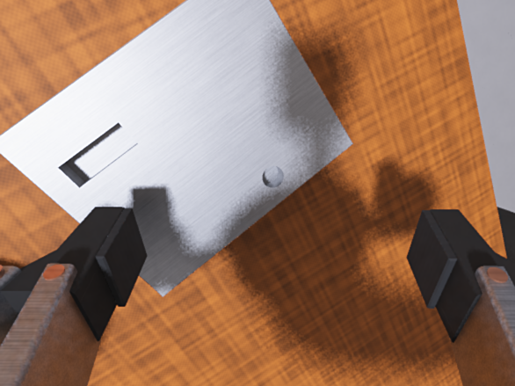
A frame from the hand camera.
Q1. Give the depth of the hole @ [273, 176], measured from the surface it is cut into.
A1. 0.8 cm

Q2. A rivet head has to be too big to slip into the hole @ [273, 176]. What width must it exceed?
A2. 1.0 cm

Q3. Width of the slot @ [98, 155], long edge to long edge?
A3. 1.0 cm

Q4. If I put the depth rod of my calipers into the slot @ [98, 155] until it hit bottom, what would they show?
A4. 0.9 cm

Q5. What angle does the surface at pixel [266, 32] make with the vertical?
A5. 90°

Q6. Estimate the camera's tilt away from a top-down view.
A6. 21°

